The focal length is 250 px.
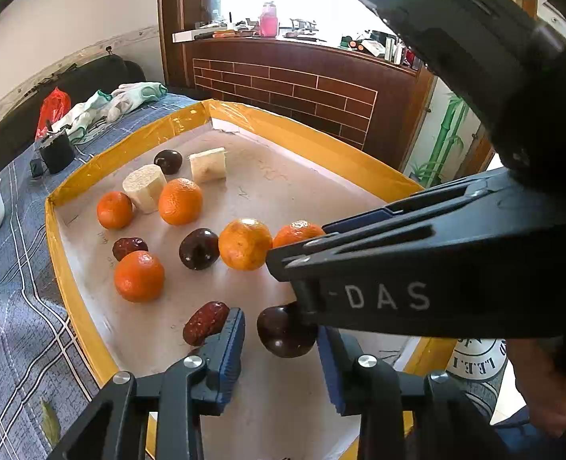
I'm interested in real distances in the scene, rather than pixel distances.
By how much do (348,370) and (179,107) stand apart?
1.339 feet

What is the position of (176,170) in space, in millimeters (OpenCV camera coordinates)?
(-105, -61, 224)

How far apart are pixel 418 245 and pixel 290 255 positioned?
8.4 centimetres

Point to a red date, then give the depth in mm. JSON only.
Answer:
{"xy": [206, 323], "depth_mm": 123}

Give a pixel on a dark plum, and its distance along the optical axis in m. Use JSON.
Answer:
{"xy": [282, 341], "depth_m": 0.103}

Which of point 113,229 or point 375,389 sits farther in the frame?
point 113,229

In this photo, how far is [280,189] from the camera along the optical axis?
21.5 cm

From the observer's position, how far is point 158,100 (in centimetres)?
38.8

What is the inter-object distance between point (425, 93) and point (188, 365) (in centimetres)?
81.5

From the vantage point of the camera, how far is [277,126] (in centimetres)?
23.4

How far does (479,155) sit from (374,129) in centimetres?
39.1

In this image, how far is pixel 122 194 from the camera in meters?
0.174

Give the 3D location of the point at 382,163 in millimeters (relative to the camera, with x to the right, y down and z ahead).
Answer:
(80, -54, 182)

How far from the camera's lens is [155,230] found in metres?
0.182

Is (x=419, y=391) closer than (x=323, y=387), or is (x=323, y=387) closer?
(x=419, y=391)

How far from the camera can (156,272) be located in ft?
0.449

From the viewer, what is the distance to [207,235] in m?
0.155

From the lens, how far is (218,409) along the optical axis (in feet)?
0.196

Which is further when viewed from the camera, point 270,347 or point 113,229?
point 113,229
